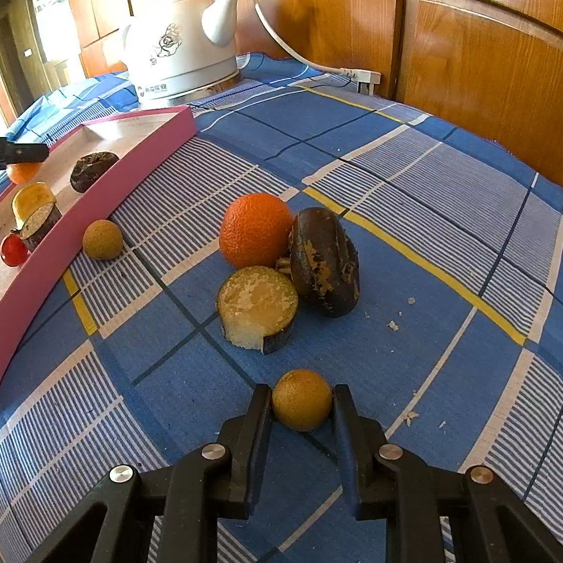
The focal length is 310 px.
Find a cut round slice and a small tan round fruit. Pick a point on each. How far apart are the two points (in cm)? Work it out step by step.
Cut round slice: at (256, 300), depth ≈ 12.2 cm
Small tan round fruit: at (303, 394), depth ≈ 10.7 cm
Offset across the image ≈ 3.9 cm
Depth offset = 12.2 − 10.7 = 1.5 cm
Straight-line distance = √(offset across the image² + depth offset²) = √(3.9² + 1.5²) = 4.2 cm
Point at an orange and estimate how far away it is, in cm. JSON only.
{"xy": [256, 224], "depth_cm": 13.3}
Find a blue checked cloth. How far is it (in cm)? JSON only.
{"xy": [540, 354], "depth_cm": 12.8}
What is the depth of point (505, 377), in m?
0.124
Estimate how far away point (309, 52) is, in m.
0.324
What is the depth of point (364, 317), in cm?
14.4
